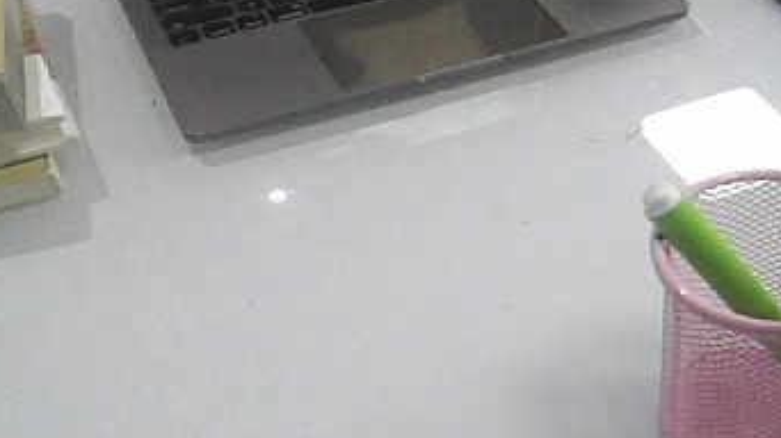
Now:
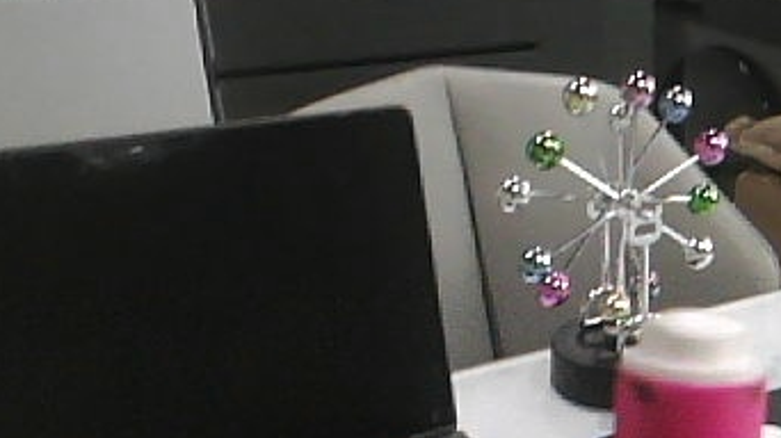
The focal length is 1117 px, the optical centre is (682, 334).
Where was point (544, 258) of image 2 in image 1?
out of view
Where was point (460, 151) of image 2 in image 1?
out of view
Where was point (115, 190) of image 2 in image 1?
out of view
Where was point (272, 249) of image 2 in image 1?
out of view
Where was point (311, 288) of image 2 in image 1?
out of view
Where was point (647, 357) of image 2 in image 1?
moved
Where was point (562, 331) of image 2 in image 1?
out of view
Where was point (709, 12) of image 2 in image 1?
out of view
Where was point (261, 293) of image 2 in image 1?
out of view
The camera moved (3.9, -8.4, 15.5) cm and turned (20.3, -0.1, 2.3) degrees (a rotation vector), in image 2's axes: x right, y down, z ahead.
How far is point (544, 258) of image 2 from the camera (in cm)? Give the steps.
Same point in image 1: out of view, so can't triangulate
Estimated depth ≈ 71.7 cm
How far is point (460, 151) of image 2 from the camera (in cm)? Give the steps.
Same point in image 1: out of view, so can't triangulate
Estimated depth ≈ 100.2 cm
